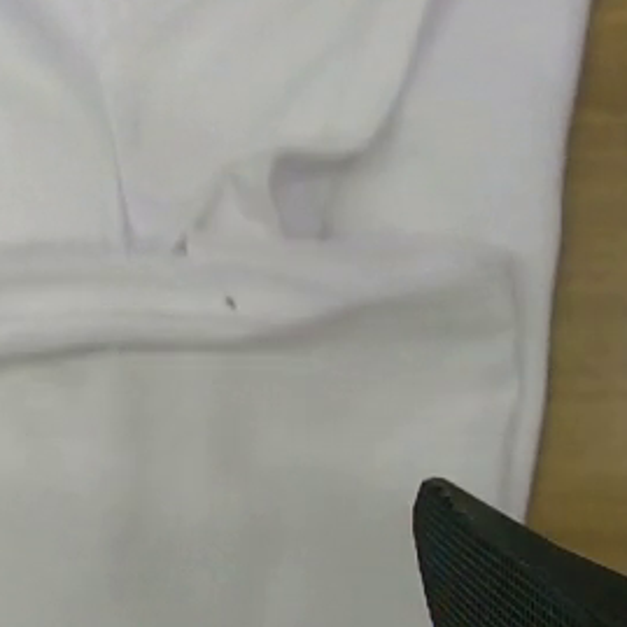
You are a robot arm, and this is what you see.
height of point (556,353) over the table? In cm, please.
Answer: 0.0 centimetres.
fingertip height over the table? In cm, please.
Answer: 13.1 centimetres.
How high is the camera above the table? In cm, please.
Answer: 26.7 centimetres.
